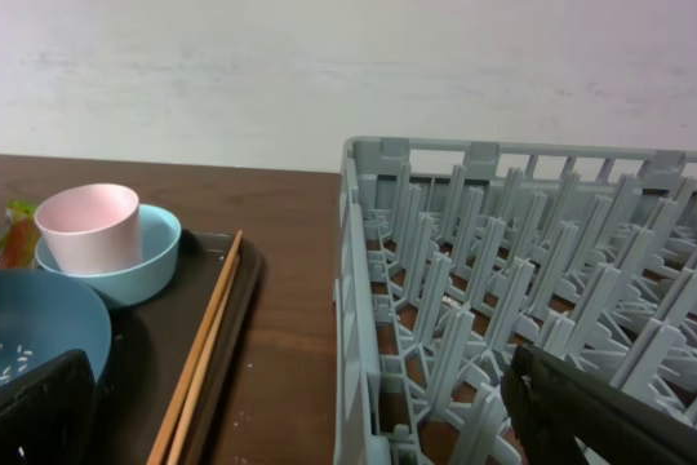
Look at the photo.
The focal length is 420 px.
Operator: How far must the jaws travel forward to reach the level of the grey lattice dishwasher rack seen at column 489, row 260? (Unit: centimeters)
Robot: 22.0 cm
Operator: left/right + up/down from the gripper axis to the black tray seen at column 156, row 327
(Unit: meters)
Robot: left: 0.110 m; down: 0.140 m
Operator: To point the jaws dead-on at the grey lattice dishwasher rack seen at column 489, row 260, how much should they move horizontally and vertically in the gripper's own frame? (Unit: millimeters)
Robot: right: 155 mm; down: 88 mm
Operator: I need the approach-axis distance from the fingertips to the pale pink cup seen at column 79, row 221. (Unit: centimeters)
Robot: 24.3 cm
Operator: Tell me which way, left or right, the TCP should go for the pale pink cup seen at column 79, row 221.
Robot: left
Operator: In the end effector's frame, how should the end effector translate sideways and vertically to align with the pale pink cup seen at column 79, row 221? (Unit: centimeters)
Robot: left: 17.7 cm; down: 6.5 cm
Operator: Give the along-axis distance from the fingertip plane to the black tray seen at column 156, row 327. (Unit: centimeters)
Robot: 20.2 cm
